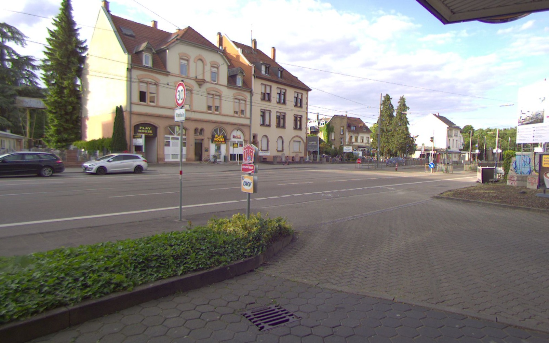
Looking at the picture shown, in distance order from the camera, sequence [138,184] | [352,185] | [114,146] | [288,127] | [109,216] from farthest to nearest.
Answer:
1. [288,127]
2. [114,146]
3. [352,185]
4. [138,184]
5. [109,216]

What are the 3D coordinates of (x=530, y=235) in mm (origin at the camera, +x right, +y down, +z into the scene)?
(5066, 1227, 6400)

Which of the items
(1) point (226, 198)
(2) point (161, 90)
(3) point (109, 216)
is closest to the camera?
(3) point (109, 216)

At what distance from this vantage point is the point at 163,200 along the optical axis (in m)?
11.8

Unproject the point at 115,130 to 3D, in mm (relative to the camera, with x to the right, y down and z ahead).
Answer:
(-14850, -3689, 32359)

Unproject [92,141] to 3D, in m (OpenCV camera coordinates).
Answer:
(-18.39, -2.92, 35.14)

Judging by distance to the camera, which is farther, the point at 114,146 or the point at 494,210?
the point at 114,146

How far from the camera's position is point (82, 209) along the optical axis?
9.99m

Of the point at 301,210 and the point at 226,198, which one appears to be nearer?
the point at 301,210

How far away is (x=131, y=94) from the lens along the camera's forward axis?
3364 cm

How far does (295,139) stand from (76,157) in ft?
103

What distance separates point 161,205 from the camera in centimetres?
1088

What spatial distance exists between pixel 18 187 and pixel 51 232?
30.1 feet

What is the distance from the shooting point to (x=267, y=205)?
456 inches

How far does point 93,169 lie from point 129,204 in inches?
622

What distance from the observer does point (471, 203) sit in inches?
439

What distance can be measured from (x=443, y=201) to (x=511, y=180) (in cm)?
930

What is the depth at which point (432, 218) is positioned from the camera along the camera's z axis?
28.4 feet

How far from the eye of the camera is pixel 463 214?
9147 mm

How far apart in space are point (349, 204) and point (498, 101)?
4416cm

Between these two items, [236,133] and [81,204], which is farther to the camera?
[236,133]

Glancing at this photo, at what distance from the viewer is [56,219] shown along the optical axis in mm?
8611

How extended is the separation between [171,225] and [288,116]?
4398 centimetres
